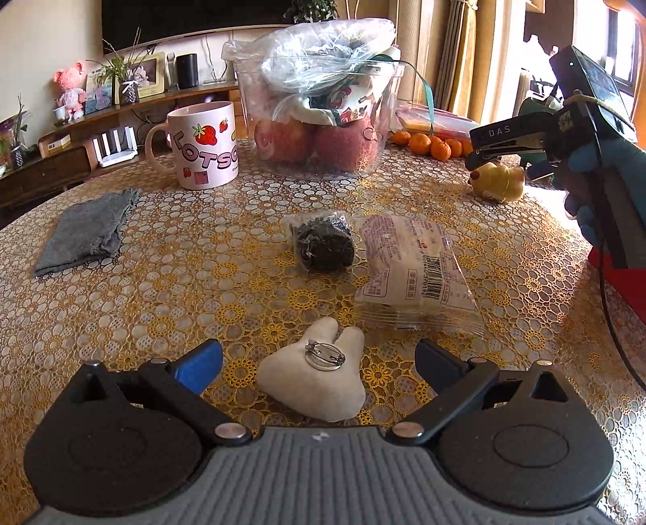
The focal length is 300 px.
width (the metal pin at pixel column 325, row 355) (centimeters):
2
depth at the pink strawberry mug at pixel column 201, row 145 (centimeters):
30
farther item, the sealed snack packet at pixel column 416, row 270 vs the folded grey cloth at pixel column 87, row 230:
folded grey cloth
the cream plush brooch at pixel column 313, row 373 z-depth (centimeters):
13
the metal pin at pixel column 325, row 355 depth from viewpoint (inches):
5
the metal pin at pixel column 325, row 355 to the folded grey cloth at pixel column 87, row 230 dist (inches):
11
